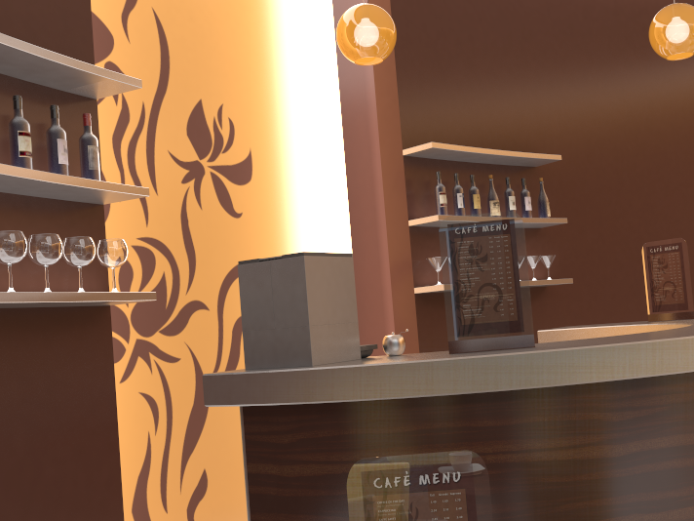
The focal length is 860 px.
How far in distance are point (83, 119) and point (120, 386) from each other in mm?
1628

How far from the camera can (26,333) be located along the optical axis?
3272 millimetres

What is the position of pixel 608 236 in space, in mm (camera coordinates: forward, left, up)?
(6478, -1995, 183)

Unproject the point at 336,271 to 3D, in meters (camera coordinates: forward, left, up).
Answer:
(2.71, 0.03, -0.04)

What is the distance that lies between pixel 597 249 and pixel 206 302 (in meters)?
3.04

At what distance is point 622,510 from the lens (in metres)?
2.34

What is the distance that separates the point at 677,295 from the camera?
4.27m

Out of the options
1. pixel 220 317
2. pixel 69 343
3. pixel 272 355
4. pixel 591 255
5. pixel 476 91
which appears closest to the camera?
pixel 272 355

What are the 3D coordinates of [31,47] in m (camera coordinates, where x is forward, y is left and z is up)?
(3.11, 1.09, 0.74)

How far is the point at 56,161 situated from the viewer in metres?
3.30

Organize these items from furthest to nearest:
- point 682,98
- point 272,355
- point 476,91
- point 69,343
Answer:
point 682,98
point 476,91
point 69,343
point 272,355

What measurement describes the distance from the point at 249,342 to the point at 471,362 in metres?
0.75

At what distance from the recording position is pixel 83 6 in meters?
3.72

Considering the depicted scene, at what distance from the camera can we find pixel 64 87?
352 cm

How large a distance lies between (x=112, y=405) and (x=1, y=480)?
1.95 ft

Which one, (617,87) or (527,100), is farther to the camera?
(617,87)

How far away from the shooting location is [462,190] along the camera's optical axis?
5.50m

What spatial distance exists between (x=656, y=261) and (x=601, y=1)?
3.12 m

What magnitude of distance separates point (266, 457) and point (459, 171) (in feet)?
11.5

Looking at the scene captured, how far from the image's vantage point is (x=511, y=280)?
8.44ft

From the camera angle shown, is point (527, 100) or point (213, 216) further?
point (527, 100)

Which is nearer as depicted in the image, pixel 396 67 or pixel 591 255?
pixel 396 67

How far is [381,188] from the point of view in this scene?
6.49 metres
